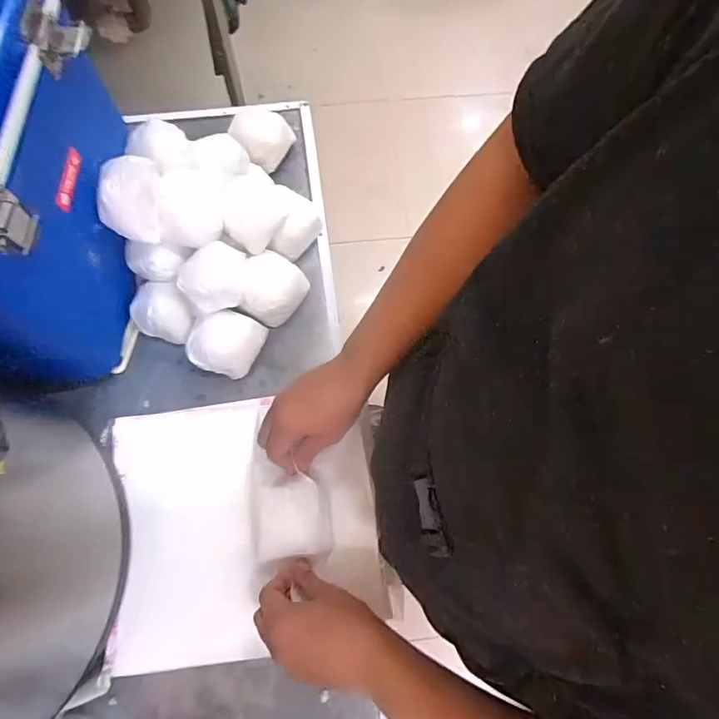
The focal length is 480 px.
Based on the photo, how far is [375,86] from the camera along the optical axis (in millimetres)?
1749

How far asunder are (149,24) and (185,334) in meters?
1.49

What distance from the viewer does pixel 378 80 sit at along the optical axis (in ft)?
5.75

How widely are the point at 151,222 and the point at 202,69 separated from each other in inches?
63.89

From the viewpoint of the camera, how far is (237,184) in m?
0.56

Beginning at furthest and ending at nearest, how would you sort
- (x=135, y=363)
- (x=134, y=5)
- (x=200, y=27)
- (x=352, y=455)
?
(x=200, y=27)
(x=134, y=5)
(x=135, y=363)
(x=352, y=455)

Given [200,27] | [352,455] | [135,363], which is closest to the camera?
[352,455]

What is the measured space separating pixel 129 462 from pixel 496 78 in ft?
6.14

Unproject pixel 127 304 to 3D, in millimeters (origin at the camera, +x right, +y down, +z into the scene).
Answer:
(-275, -66, 564)

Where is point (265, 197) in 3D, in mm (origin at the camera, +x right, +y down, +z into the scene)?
(-114, -195, 575)

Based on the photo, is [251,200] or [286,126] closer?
[251,200]

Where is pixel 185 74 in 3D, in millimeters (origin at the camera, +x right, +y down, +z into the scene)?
(-648, -1064, 1777)

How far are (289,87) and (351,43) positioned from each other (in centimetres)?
30.1

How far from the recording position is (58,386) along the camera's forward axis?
0.54 meters

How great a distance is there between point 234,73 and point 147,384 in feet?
3.13

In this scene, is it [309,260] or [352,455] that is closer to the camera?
[352,455]

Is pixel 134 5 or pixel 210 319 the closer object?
pixel 210 319

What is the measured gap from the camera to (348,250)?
1.56 m

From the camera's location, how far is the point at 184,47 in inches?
66.06

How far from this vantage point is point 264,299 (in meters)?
0.55

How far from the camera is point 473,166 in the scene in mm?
369

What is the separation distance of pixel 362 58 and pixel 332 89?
0.555 ft

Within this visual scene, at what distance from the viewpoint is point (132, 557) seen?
511mm
